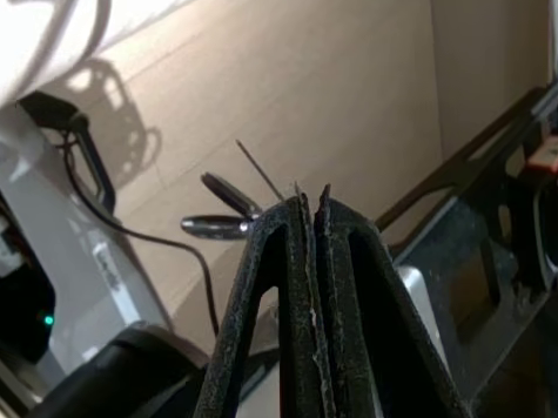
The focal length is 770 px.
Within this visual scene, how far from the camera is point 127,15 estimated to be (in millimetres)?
223

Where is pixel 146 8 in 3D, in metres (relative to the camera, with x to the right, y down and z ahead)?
(-0.040, -0.059, 0.229)

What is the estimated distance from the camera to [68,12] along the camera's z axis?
8.05 inches

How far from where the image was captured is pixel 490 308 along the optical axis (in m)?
0.479

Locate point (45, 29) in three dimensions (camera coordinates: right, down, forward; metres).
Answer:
(-0.062, -0.047, 0.200)

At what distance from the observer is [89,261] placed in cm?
83.2

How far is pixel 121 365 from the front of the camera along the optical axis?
15.95 inches

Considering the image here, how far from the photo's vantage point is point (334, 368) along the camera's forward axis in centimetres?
9.7

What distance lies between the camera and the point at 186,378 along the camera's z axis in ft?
1.275

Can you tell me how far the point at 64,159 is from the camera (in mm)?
794

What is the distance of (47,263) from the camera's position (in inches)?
31.60

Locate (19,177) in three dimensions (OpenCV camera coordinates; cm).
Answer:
(-26.1, -3.1, 75.6)
